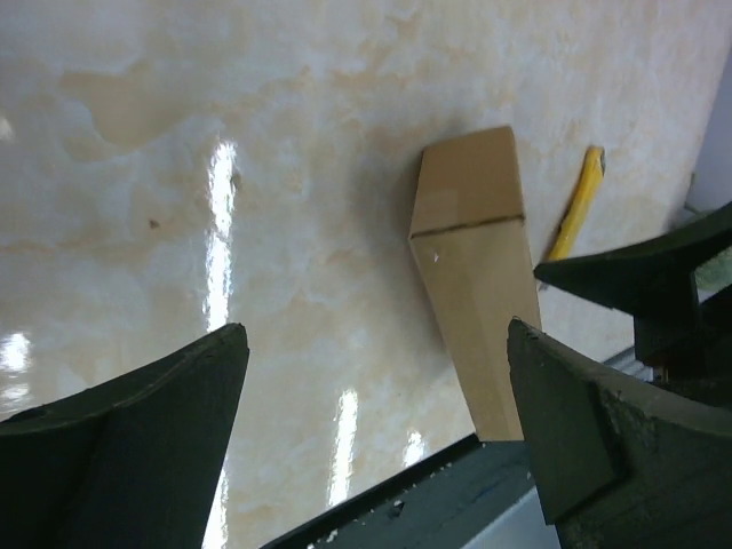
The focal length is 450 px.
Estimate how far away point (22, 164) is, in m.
0.147
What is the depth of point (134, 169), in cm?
16.9
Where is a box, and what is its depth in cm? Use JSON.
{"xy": [469, 243], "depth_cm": 19.9}
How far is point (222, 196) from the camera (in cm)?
19.5
